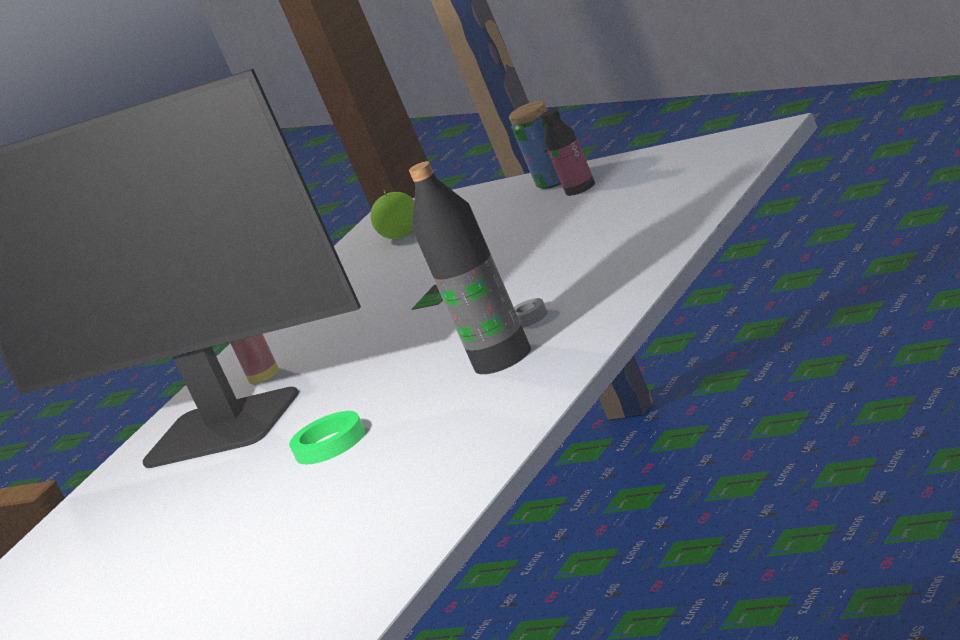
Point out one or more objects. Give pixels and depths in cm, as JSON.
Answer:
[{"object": "bottle", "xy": [466, 275], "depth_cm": 354.4}]

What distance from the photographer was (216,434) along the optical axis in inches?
149.28

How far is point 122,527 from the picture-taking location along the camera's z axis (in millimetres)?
3624

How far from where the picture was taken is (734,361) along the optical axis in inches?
222.09

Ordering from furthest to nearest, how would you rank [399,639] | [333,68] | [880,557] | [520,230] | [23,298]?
[333,68], [880,557], [520,230], [23,298], [399,639]

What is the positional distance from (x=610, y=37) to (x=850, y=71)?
3.011ft

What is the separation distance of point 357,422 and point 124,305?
446 mm

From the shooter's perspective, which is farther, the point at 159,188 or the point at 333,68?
the point at 333,68

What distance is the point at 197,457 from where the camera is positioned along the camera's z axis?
3764 millimetres

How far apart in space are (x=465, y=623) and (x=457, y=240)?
5.315 ft

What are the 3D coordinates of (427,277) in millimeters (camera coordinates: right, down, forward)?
(-85, -69, 4104)

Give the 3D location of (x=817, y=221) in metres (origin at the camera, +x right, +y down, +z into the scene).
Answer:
(0.829, -0.242, 6.229)

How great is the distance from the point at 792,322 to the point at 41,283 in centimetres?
234.2

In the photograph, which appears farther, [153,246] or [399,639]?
[153,246]

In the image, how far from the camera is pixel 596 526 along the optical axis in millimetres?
5150

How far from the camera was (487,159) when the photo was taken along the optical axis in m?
7.847

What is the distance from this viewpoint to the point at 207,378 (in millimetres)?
3803

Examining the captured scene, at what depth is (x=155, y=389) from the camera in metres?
7.083
